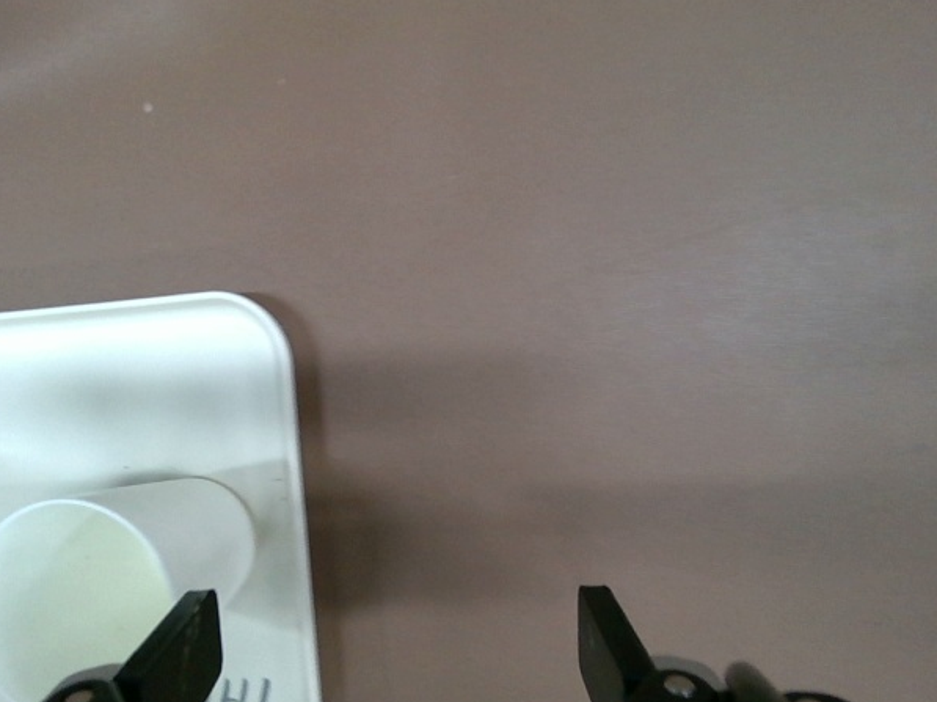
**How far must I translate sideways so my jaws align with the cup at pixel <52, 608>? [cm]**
14.0 centimeters to the left

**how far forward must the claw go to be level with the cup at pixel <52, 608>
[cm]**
7.0 centimeters

